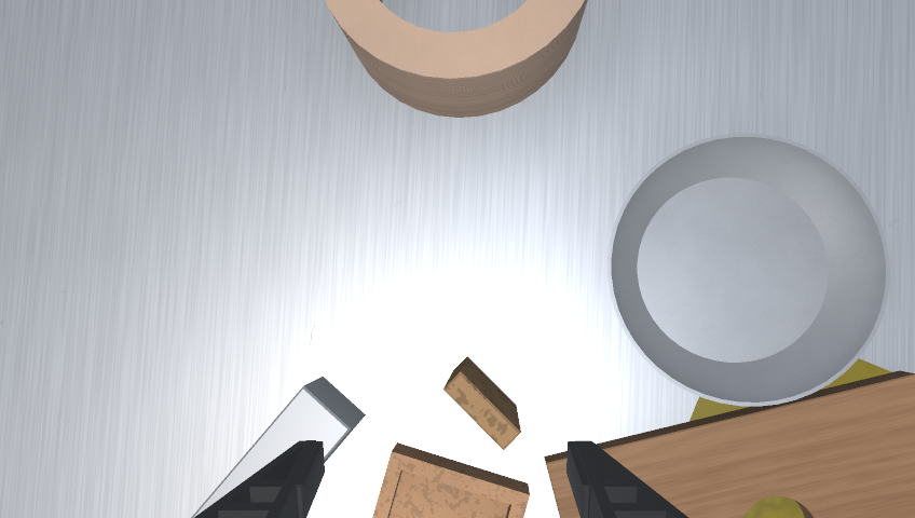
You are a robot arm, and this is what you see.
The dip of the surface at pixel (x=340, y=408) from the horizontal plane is 90°.
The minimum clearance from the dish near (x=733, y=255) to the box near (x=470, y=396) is 55 millimeters.
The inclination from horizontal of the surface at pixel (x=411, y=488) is 0°.
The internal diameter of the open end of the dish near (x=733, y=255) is 108 millimeters.
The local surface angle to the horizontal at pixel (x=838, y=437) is 0°.
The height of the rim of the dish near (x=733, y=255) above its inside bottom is 14 millimeters.
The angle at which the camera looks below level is 85°.
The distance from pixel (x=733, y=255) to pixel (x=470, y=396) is 131 millimeters.
